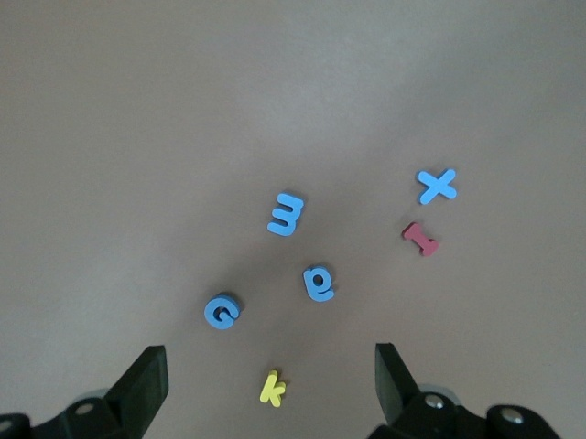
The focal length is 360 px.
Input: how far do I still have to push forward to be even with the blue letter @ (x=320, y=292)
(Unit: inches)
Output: 6.5
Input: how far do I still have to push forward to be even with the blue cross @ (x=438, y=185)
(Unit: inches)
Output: 5.9
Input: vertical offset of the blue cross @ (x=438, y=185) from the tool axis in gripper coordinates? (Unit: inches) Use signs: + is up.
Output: 2.9
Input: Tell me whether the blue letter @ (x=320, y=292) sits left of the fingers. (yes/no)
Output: no
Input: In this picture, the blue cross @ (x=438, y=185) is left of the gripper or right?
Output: right
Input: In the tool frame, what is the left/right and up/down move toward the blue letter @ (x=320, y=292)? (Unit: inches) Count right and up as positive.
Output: 1.4, -1.0
